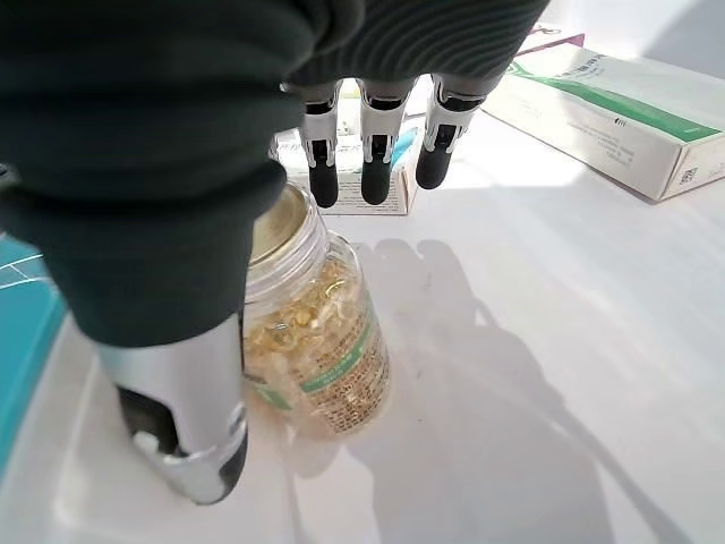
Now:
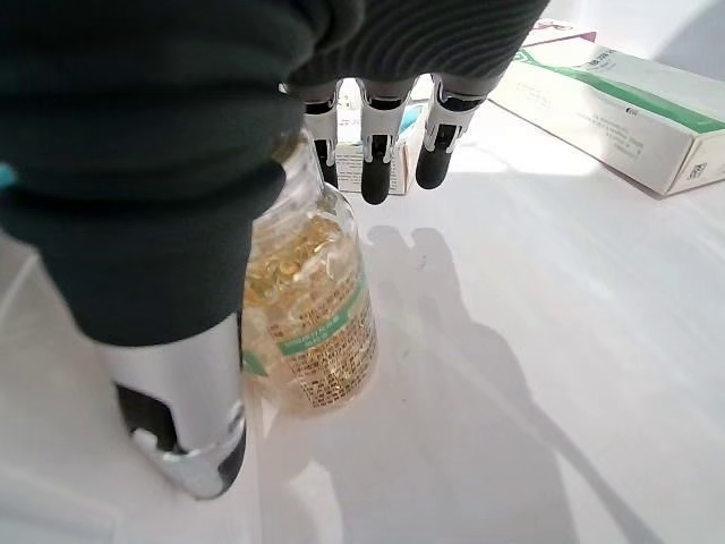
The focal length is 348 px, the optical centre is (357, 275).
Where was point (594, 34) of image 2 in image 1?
[582, 37]
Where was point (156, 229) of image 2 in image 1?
on the gripper
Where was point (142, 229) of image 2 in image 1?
on the gripper
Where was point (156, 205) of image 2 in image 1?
on the gripper
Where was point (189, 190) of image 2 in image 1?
on the gripper
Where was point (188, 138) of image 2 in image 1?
on the gripper
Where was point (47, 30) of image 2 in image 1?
on the gripper
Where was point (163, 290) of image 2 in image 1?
on the gripper
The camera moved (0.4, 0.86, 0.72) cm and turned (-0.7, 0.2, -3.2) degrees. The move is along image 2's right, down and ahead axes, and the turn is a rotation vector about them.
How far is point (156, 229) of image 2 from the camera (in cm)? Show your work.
In image 1: it moves with the camera, so can't triangulate
Estimated depth ≈ 5.0 cm
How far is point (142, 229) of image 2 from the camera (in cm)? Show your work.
In image 1: it moves with the camera, so can't triangulate
Estimated depth ≈ 4.9 cm
